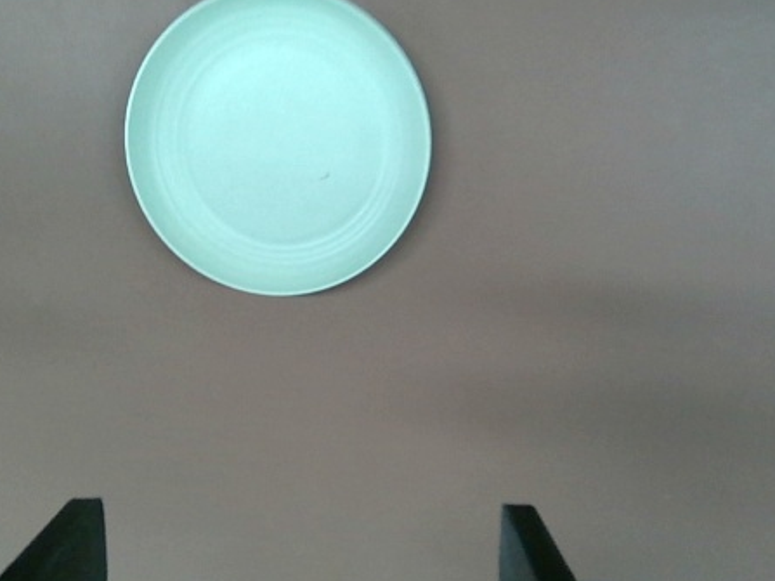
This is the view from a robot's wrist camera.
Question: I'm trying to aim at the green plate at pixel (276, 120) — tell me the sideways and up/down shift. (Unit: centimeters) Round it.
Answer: left 4 centimeters, then up 13 centimeters

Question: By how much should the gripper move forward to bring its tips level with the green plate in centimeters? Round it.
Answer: 37 centimeters

